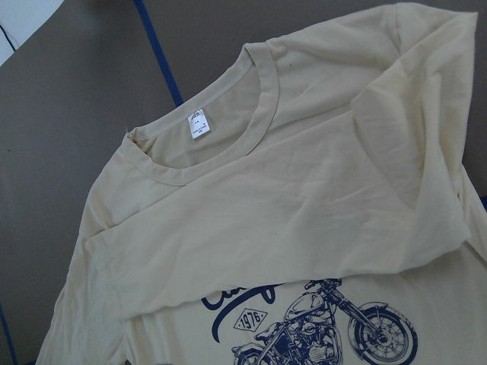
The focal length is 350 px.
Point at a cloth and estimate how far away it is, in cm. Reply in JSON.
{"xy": [325, 175], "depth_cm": 30.5}
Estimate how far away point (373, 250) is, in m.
0.29
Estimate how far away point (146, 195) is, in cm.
38.5
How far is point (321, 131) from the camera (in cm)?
30.7
